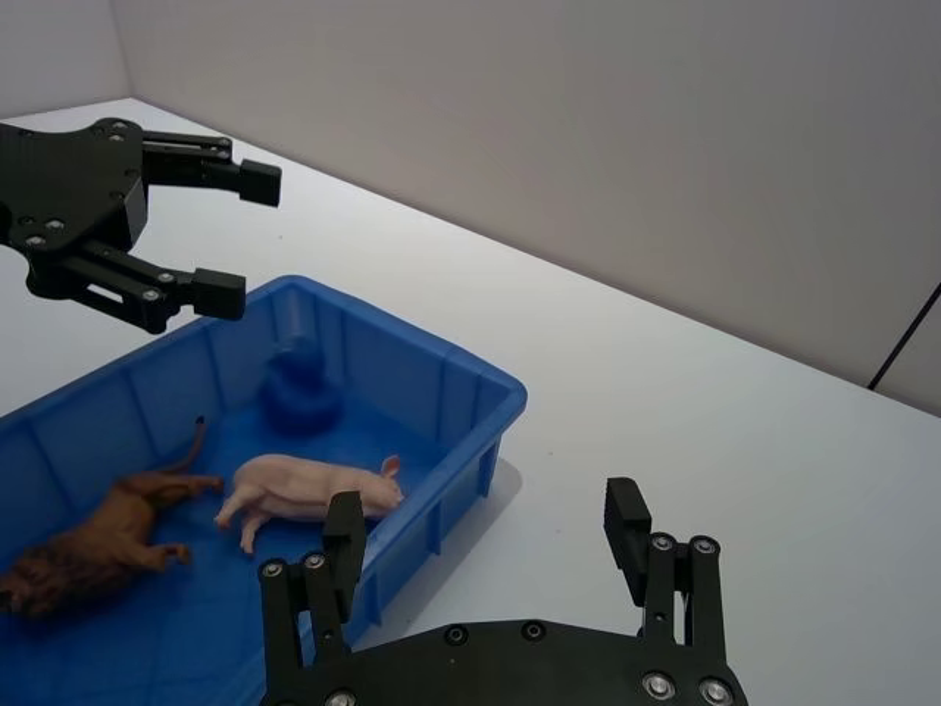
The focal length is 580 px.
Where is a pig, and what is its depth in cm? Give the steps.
Location: (272, 486)
Edge pixels: (216, 516), (399, 464)
Apparent size = √((399 - 216)² + (516 - 464)²) = 190 px
True size ≈ 9.3 cm
Distance = focal length · true size / apparent size = 580 · 9.3 / 190 = 28.4 cm
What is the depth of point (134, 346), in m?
0.40
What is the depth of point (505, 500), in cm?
33.2
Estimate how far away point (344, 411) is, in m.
0.37
